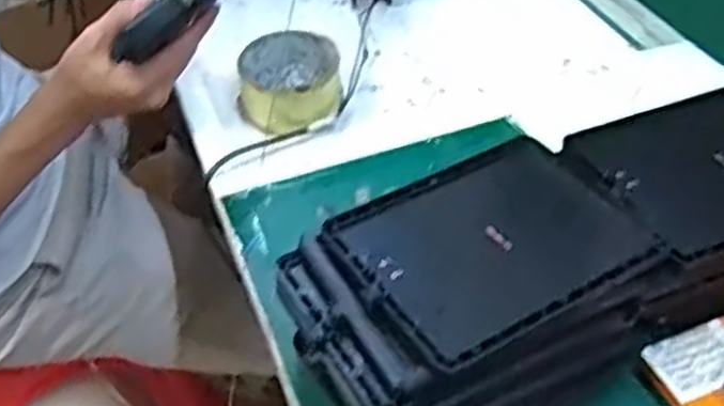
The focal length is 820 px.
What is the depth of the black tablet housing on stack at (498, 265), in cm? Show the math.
Opposite edges: (334, 222), (660, 248)
Physical span ≈ 18.6 cm
Span in the image = sqrt((660 - 334)^2 + (248 - 222)^2) = 327 px
Distance from the camera = focal length * physical span / span in the image = 820 * 18.6 / 327 = 46.6 cm
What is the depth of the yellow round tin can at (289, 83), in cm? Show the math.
Opposite edges: (288, 29), (288, 133)
Physical span ≈ 8.6 cm
Span in the image = 133 - 29 = 104 px
Distance from the camera = focal length * physical span / span in the image = 820 * 8.6 / 104 = 67.8 cm
